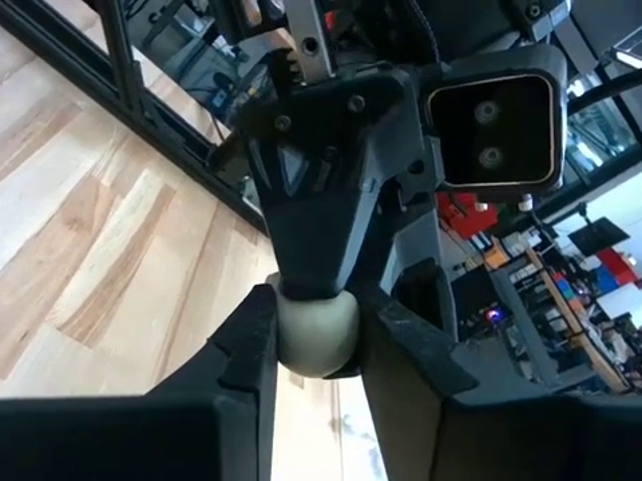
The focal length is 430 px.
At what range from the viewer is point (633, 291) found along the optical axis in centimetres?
400.9

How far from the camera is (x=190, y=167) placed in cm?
53.7

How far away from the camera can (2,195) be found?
324 mm

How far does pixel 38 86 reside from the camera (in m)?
0.423

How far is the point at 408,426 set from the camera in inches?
3.04

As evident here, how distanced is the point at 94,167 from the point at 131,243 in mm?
93

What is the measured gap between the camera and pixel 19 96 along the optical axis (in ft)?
1.297

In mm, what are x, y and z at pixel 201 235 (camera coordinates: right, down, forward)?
(-138, -5, 492)

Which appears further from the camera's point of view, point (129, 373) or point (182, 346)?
point (182, 346)

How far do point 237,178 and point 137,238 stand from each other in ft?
0.639

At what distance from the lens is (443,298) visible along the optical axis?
0.623 ft

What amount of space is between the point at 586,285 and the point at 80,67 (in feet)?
13.619

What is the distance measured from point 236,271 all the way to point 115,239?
0.488 ft

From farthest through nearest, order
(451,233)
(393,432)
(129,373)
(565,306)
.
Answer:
(451,233), (565,306), (129,373), (393,432)

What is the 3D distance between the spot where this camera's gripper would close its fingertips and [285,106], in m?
0.068

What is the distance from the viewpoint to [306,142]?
142 millimetres

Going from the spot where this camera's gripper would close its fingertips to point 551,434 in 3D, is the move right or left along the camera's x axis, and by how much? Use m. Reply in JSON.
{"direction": "right", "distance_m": 0.020}

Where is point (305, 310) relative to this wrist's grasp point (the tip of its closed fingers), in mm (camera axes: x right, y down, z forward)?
(-6, -2, -9)

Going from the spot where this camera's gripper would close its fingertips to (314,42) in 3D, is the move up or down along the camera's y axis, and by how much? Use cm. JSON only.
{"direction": "up", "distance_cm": 8.2}

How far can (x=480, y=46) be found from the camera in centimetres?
20.4

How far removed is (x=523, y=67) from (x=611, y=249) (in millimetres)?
4582

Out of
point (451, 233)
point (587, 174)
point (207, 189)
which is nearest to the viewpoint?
point (207, 189)

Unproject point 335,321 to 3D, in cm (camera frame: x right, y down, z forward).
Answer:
(0.3, 1.8, 10.0)

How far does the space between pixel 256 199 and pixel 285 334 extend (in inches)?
19.83

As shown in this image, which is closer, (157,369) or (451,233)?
(157,369)

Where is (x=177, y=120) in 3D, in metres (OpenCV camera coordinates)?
(-0.188, -0.156, 0.554)

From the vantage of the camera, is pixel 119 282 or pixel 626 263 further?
pixel 626 263
